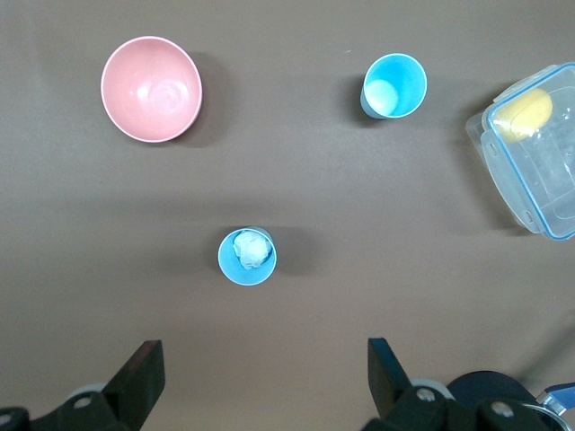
1. More than 290mm between the camera and the surface at column 445, row 307?
yes
2. What's the z-distance of the surface at column 347, row 273 from the camera? Measure in millimeters.
536mm
3. Estimate how far from the lens the surface at column 476, row 181 is. Measure in millimeters.
511mm
4. Is the surface at column 123, row 296 more than 870mm from where the picture was taken?
no
5. How far away does the surface at column 284, row 215 sit from the point where this was shot? Measure in millimeters.
526mm
6. Can you measure the surface at column 123, row 296 to the surface at column 284, row 215? Measure in millimeters.
289mm
